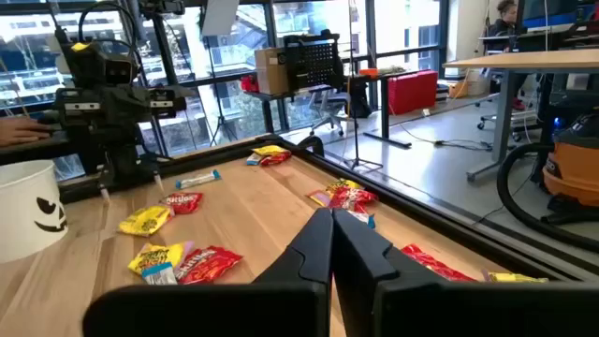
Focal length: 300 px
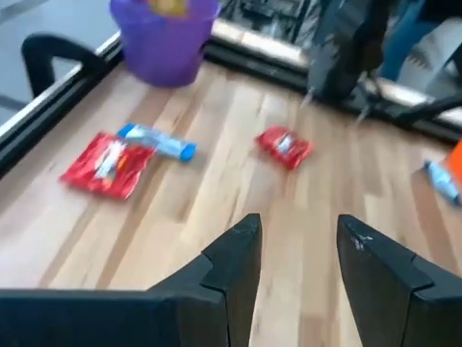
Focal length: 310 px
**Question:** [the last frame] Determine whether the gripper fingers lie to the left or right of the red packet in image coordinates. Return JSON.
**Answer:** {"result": "right"}

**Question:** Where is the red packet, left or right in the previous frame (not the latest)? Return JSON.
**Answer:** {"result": "right"}

